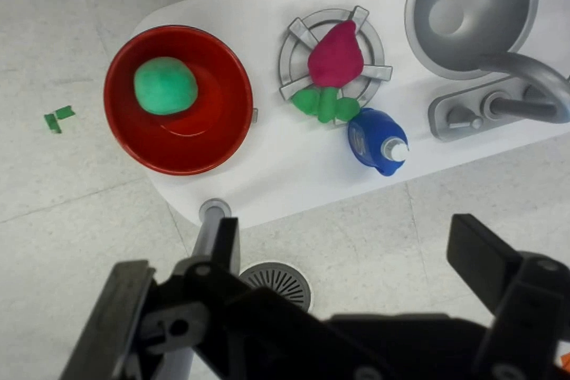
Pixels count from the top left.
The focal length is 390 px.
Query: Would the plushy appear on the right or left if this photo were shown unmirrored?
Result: left
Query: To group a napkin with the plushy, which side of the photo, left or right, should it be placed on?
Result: left
